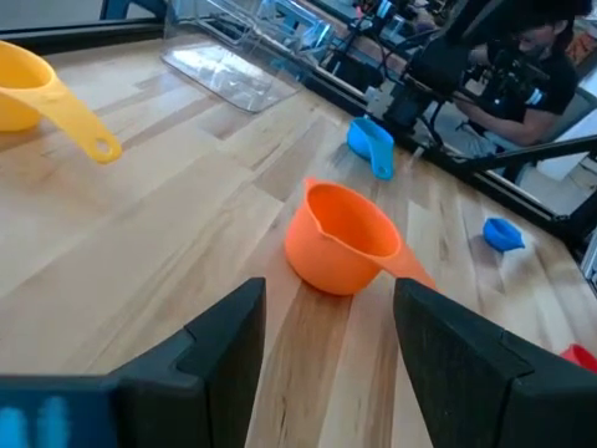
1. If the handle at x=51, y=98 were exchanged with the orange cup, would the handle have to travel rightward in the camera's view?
Yes
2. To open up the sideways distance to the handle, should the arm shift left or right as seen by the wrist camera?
Right
